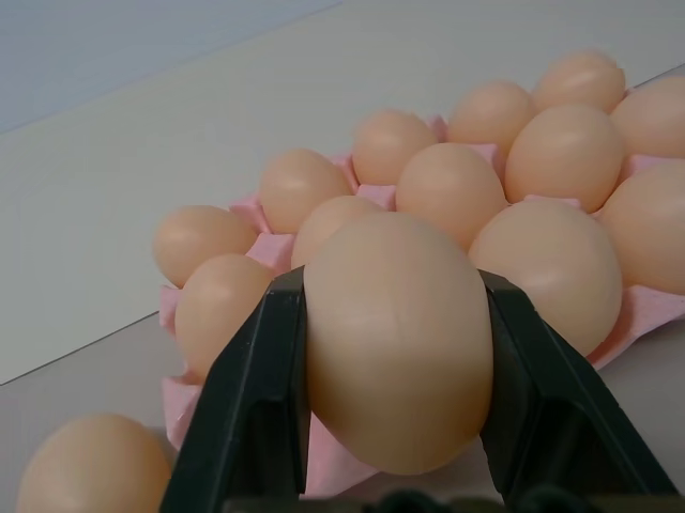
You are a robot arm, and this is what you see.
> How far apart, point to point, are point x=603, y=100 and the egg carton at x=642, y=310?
114 mm
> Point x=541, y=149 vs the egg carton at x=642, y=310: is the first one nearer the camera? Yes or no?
No
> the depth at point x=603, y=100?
184 mm
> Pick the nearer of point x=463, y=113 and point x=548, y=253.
Point x=548, y=253
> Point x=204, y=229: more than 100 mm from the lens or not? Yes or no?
Yes
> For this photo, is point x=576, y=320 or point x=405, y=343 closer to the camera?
Point x=405, y=343
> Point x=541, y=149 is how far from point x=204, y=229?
133 mm
